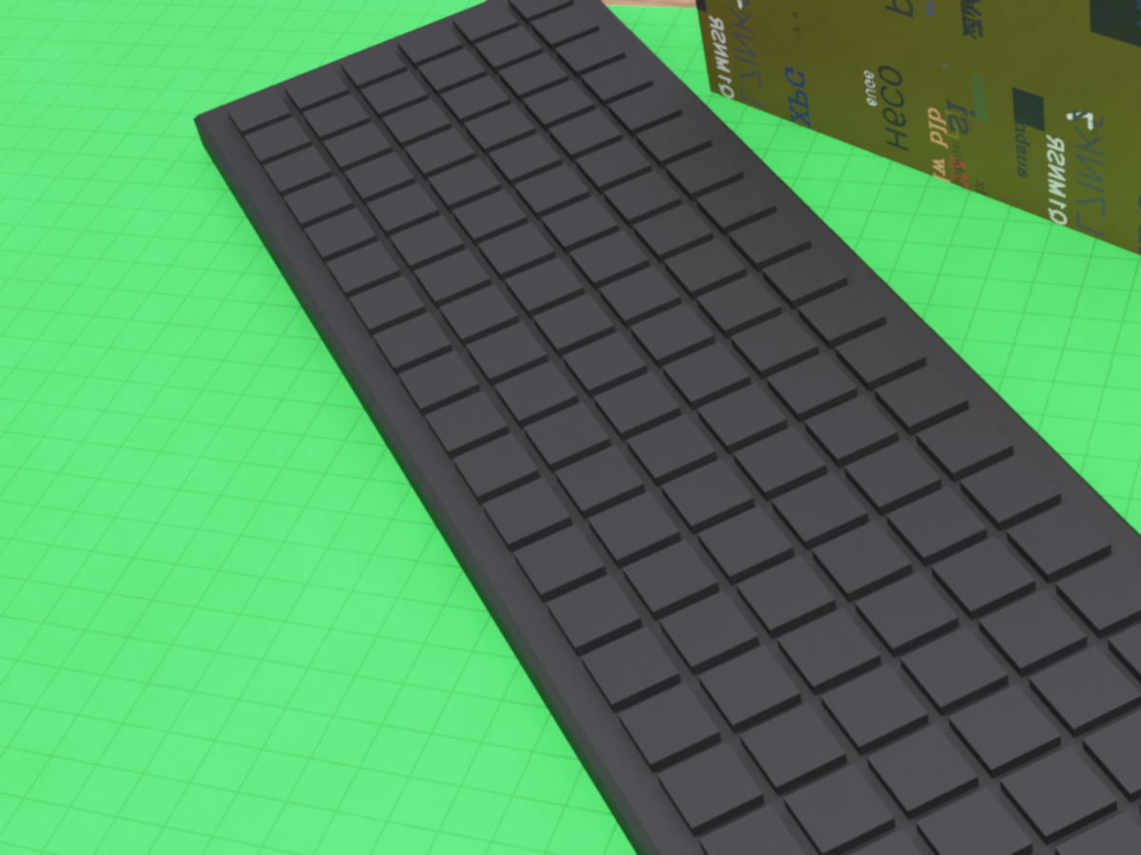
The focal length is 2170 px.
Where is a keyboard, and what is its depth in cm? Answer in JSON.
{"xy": [700, 453], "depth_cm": 51.1}
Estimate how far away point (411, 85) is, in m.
0.654
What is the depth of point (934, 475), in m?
0.491
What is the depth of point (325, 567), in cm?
53.0
